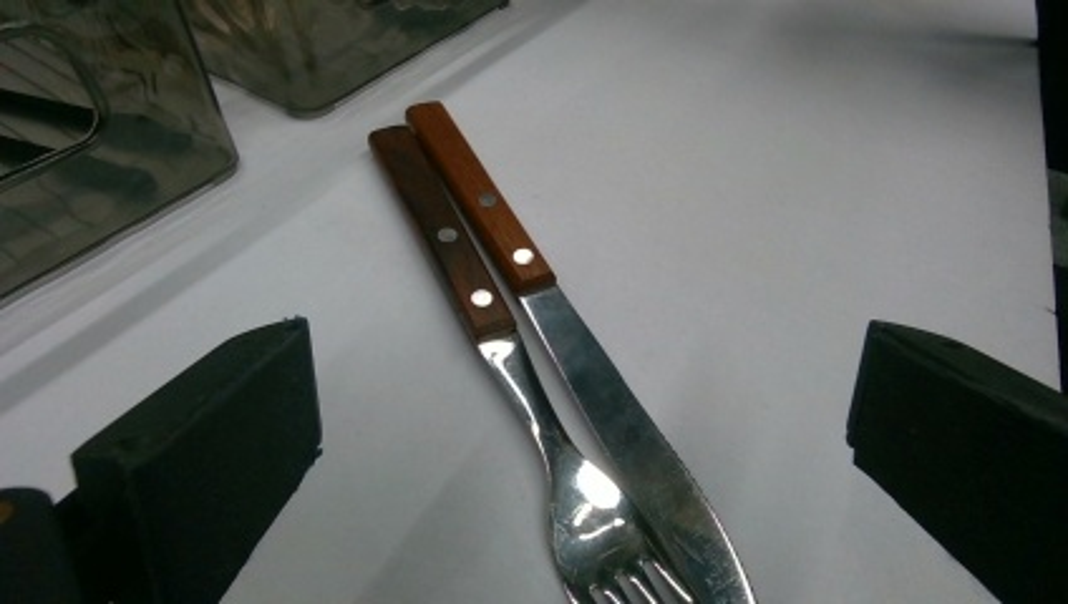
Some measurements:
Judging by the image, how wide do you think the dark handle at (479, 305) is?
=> 1.3cm.
